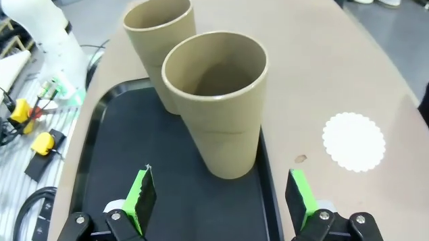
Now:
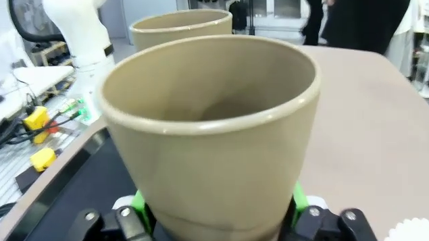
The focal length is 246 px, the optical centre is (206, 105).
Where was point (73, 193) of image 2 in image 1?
[102, 156]
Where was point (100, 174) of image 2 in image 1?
[116, 134]
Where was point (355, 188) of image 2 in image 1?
[299, 97]
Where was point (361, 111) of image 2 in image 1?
[296, 38]
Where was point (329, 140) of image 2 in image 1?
[274, 65]
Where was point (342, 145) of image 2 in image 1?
[285, 68]
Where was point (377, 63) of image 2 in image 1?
out of view
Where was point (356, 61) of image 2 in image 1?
out of view
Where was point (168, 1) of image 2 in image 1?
out of view
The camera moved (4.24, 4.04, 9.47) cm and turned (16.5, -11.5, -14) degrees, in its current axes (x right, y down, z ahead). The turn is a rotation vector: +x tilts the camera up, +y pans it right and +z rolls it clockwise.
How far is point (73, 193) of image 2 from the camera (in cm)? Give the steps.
Match in image 1: (102, 156)
Lens distortion: too large to triangulate
Estimated depth: about 25.2 cm
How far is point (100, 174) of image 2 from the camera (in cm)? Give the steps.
Match in image 1: (116, 134)
Lens distortion: too large to triangulate
Estimated depth: about 27.8 cm
